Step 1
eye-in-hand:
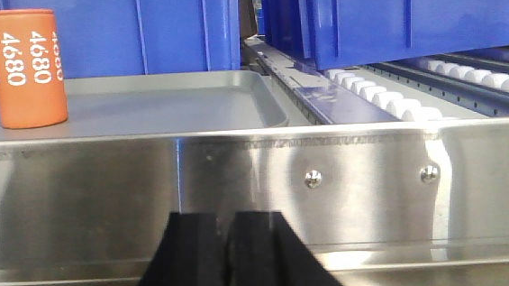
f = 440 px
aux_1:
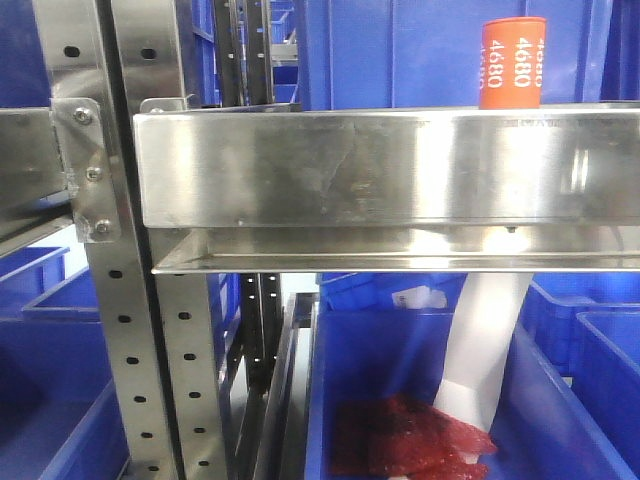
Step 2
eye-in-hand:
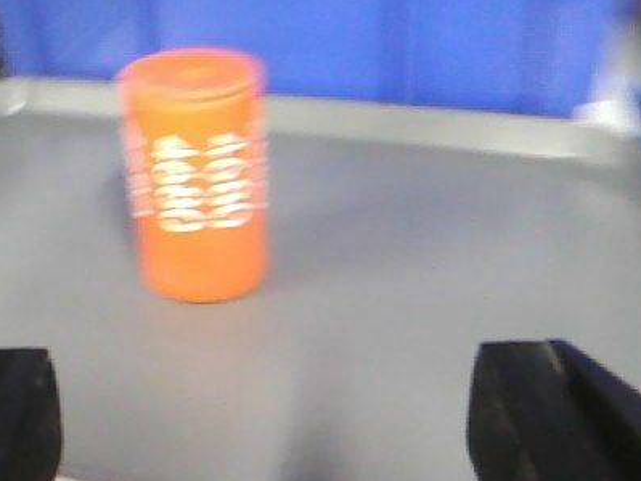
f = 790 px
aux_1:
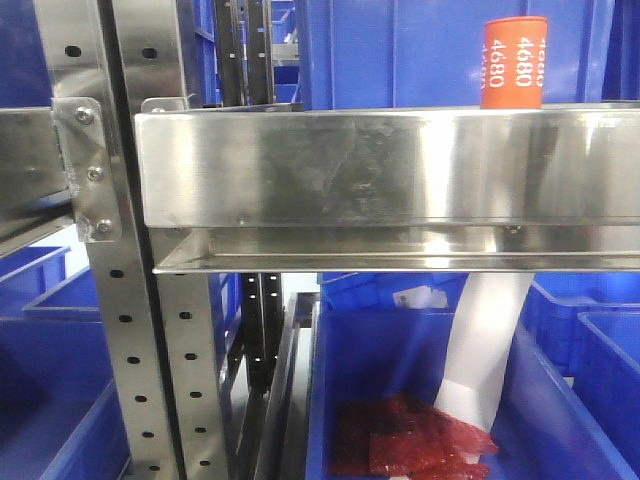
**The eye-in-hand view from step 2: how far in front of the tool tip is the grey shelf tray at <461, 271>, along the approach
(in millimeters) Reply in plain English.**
In the gripper's forward direction, the gap from the tips to the grey shelf tray at <461, 271> measures 174 mm.

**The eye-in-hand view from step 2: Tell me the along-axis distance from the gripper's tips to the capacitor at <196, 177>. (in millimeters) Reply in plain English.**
The forward offset of the capacitor at <196, 177> from the gripper's fingertips along the gripper's axis is 148 mm.

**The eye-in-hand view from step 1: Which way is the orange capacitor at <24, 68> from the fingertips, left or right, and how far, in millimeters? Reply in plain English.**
The TCP must translate sideways to align with the orange capacitor at <24, 68>, by 136 mm left.

